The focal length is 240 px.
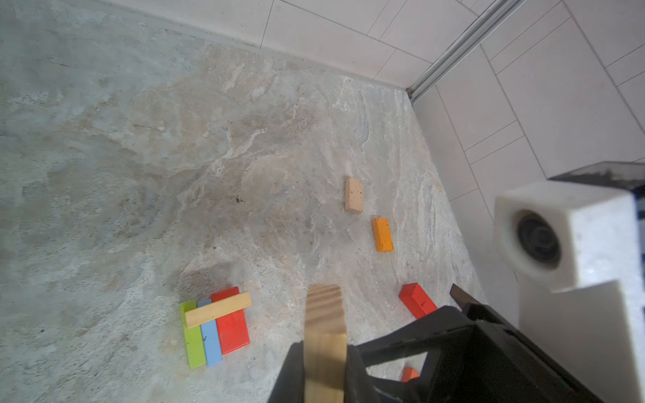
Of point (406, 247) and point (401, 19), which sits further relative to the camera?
point (401, 19)

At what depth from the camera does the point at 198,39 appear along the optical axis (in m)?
0.406

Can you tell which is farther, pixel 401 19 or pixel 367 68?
pixel 367 68

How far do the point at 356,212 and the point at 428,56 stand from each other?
476 mm

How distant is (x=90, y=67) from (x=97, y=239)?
0.690 ft

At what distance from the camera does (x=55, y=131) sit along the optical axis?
26.4cm

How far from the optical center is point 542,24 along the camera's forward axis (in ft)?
1.700

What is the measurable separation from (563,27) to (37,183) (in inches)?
33.41

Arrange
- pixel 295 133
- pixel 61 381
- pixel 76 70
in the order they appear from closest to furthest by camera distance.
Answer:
pixel 61 381 → pixel 76 70 → pixel 295 133

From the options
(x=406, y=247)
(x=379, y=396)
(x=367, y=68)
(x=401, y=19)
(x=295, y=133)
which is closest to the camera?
(x=379, y=396)

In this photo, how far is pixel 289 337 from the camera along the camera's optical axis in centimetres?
30.4

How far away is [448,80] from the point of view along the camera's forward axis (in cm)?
67.4

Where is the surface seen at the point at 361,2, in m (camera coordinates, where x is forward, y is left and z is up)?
(0.482, -0.073, 0.351)

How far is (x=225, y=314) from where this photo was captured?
229mm

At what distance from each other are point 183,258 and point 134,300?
59mm

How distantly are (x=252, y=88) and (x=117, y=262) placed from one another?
0.315 metres

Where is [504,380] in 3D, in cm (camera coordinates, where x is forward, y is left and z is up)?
(10.3, -8.1, -7.4)

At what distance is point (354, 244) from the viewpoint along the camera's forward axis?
1.354 ft

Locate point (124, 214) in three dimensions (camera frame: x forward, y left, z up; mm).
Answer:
(266, 223, -14)

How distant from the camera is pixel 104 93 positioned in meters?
0.304

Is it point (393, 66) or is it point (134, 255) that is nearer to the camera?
point (134, 255)

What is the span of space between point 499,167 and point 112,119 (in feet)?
2.426

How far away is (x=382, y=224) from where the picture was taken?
1.457 ft
